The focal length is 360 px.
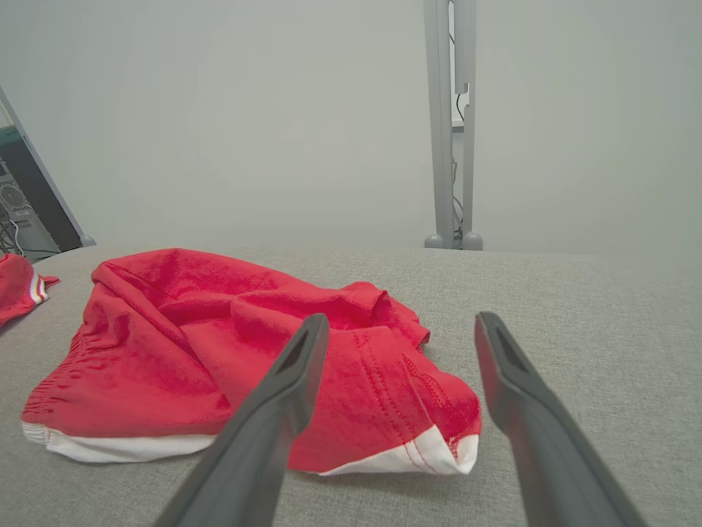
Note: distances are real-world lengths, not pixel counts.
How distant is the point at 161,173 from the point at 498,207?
744 mm

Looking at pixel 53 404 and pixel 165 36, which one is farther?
pixel 165 36

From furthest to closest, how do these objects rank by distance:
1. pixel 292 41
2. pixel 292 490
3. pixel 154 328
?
pixel 292 41, pixel 154 328, pixel 292 490

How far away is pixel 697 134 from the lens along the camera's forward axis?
1.600ft

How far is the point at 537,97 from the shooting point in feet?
1.797

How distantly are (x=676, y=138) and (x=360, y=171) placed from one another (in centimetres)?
53.3

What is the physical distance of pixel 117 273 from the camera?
0.273 m

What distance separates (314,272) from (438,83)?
1.360 feet

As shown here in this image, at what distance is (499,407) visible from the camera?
0.267 feet

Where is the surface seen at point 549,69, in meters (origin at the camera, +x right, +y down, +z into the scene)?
(0.307, -0.301, 0.522)

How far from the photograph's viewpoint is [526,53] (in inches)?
20.56

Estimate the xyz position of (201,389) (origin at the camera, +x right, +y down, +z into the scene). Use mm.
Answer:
(-85, 73, 219)

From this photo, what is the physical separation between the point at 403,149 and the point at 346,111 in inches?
4.86

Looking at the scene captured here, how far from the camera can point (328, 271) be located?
0.388 metres

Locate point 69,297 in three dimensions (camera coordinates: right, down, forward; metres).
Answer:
(-0.308, 0.038, 0.430)

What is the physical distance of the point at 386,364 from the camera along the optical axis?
0.162 metres

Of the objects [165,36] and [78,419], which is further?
[165,36]

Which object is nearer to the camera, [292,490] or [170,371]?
[292,490]

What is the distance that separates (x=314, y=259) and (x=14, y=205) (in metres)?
1.323

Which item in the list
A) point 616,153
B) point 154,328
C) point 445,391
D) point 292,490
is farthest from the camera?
point 616,153

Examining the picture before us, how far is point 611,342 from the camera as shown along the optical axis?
0.776 ft

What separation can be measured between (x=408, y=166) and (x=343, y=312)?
514mm

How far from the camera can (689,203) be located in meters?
0.539
